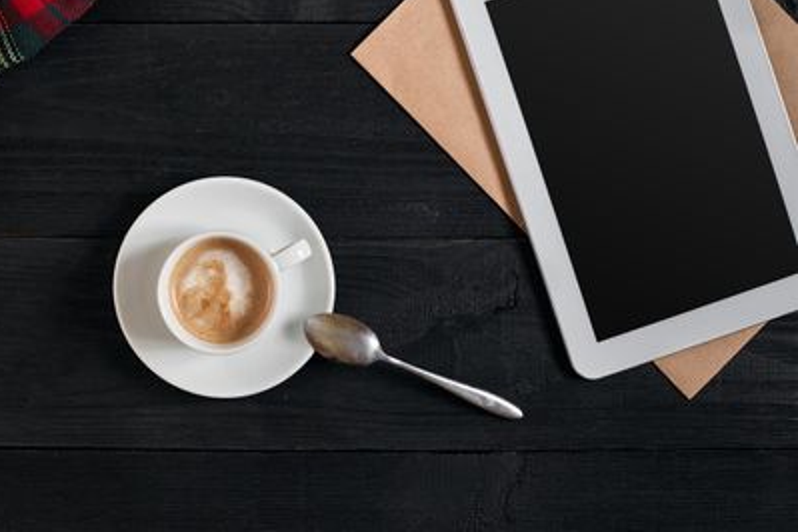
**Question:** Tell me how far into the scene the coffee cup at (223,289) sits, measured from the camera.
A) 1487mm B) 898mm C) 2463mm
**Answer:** B)

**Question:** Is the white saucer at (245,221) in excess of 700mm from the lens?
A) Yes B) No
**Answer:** A)

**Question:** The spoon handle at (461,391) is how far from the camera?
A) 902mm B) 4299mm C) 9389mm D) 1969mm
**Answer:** A)

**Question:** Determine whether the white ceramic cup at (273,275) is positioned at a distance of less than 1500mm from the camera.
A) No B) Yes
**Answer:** B)

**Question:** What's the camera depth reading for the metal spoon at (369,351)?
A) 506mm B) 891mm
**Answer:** B)

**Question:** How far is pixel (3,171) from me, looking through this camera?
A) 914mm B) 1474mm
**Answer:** A)

